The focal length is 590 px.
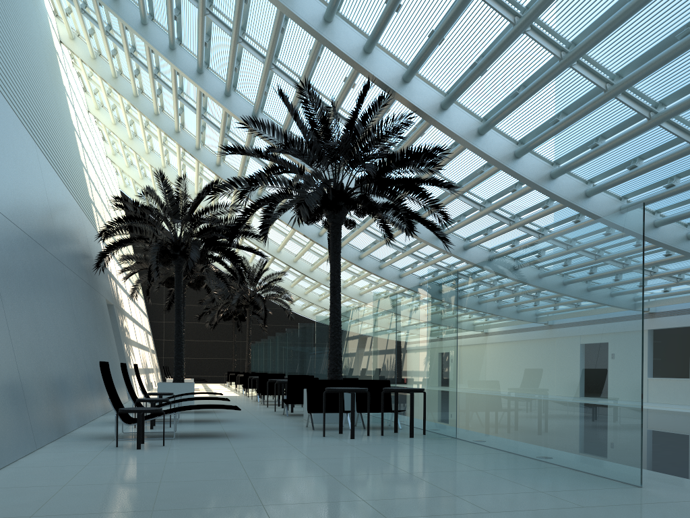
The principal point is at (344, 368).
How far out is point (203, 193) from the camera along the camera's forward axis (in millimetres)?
15775

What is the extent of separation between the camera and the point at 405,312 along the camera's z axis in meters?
11.5

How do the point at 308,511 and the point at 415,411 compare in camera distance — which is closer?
the point at 308,511

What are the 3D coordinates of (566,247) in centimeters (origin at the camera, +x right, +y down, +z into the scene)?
(248, -135, 657)

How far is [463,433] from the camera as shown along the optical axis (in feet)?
29.5

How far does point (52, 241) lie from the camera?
37.9 feet

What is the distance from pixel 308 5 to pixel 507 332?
8155 mm

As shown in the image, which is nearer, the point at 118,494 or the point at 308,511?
the point at 308,511

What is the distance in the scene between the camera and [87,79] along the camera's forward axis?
81.0ft

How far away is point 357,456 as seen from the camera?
7246 millimetres

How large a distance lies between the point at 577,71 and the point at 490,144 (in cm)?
290

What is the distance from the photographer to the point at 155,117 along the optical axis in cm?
2239

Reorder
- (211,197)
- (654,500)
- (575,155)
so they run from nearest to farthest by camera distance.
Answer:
(654,500), (211,197), (575,155)

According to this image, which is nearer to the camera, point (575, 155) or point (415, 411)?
point (415, 411)

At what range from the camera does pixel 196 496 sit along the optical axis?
16.0ft

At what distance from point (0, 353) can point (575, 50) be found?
30.8 feet

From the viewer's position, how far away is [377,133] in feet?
35.5

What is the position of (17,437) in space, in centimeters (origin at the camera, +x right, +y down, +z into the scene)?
(-380, 80, 680)

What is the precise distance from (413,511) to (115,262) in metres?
23.0

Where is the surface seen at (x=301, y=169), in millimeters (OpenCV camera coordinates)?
(-872, -3986, 11791)

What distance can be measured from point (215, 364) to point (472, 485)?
3734 cm

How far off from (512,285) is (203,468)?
14.8 ft

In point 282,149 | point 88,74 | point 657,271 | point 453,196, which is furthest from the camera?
point 88,74
